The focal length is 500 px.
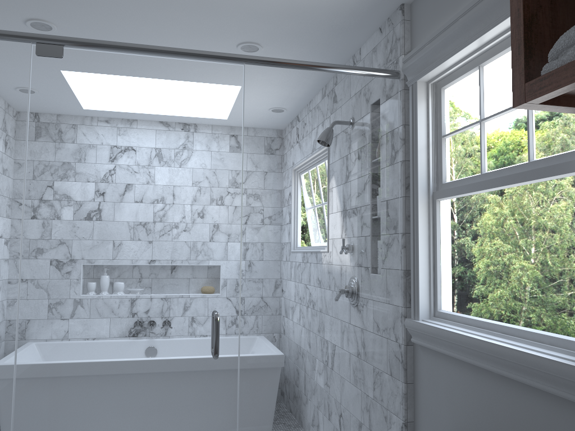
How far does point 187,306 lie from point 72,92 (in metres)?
3.11

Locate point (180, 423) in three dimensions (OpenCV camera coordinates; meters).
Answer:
(-1.01, 1.96, 4.68)

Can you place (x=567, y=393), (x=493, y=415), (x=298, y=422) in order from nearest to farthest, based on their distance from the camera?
(x=567, y=393), (x=493, y=415), (x=298, y=422)

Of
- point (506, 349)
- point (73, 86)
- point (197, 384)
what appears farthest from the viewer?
point (73, 86)

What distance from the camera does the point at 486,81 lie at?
13.8 meters

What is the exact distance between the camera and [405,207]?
220 cm

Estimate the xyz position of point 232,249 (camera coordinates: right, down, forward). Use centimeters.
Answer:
(-71, 44, 643)

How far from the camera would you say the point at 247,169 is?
707 cm

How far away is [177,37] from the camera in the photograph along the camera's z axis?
105 inches

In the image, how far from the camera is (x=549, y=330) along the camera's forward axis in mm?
11603

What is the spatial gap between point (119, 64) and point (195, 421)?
167 inches

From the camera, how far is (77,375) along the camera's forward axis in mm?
4626

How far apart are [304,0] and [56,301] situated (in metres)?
4.72

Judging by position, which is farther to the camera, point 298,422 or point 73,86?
point 73,86

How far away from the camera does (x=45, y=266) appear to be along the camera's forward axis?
19.0 ft

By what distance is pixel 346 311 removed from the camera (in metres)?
5.16

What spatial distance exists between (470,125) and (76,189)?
5.53m

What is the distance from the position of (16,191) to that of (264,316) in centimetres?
344

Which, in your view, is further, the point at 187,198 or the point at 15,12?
the point at 187,198

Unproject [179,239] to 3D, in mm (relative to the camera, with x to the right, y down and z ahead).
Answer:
(-1363, 301, 6281)

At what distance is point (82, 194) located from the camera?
6282 mm

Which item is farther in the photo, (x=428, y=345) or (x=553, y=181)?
(x=553, y=181)

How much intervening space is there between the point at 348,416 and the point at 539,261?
9.29 m
